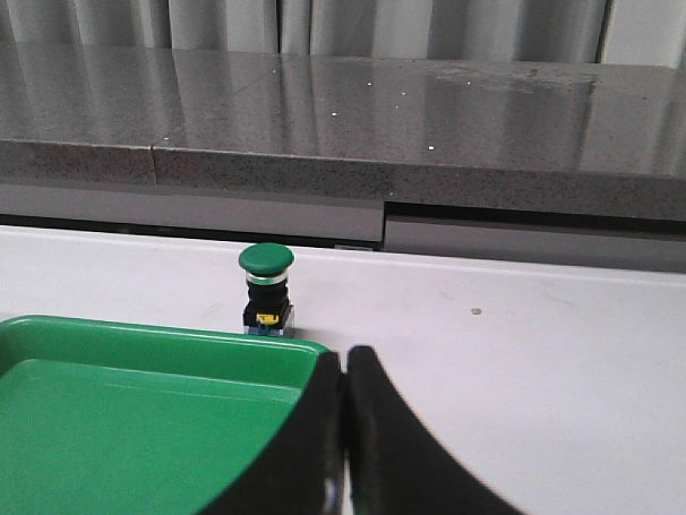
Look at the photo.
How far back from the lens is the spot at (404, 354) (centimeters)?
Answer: Depth: 41.9 cm.
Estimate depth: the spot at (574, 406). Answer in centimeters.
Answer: Its depth is about 37.5 cm.
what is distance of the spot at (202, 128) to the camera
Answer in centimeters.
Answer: The depth is 59.6 cm.
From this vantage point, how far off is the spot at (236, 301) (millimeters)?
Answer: I'd say 478 mm.
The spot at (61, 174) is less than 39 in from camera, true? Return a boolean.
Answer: true
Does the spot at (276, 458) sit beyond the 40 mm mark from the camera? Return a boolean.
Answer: true
